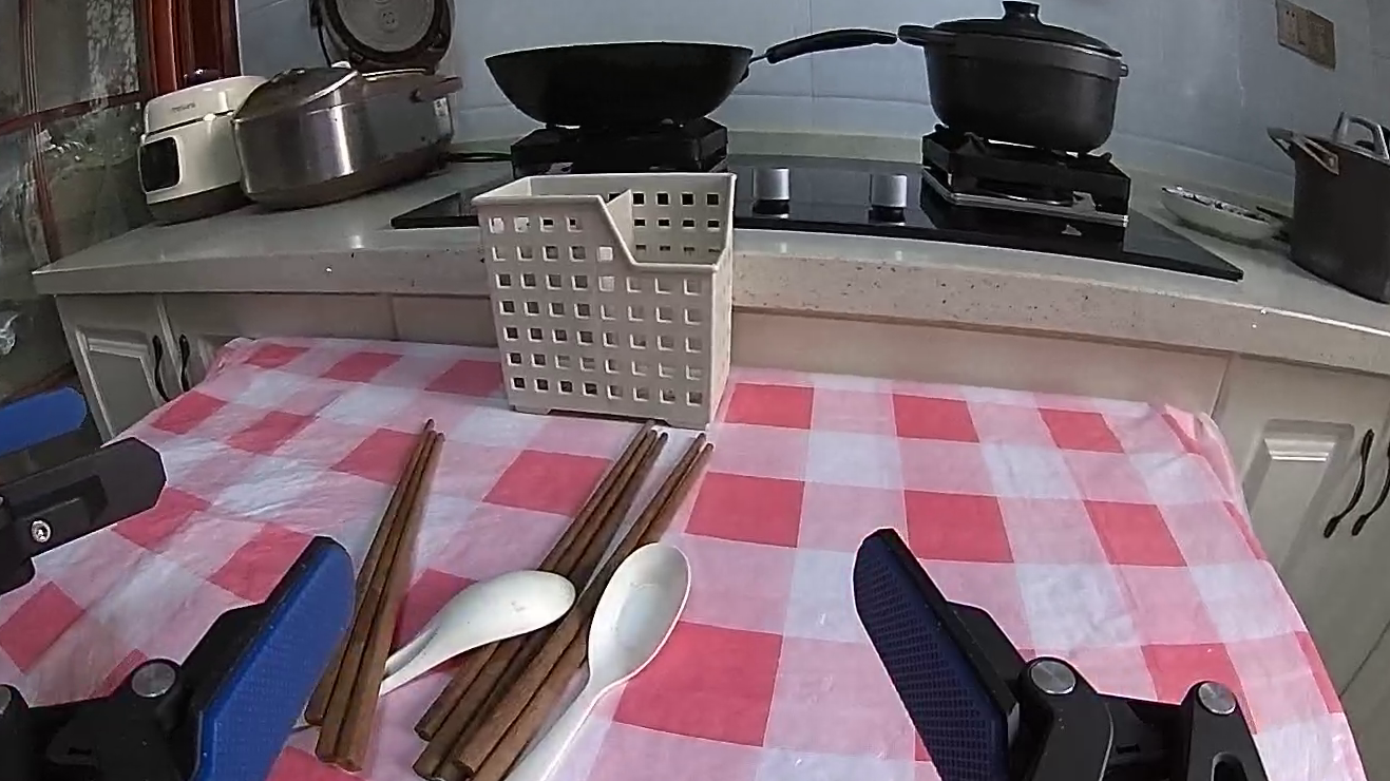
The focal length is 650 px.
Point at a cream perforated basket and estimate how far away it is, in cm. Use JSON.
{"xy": [611, 273], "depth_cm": 36.3}
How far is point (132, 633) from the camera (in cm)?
24.4
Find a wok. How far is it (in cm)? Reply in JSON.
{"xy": [600, 82], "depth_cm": 59.9}
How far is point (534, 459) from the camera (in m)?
0.39
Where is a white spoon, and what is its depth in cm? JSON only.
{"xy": [641, 606], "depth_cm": 25.5}
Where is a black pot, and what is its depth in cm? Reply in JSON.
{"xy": [1015, 77], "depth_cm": 48.6}
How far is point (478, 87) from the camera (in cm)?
105.2
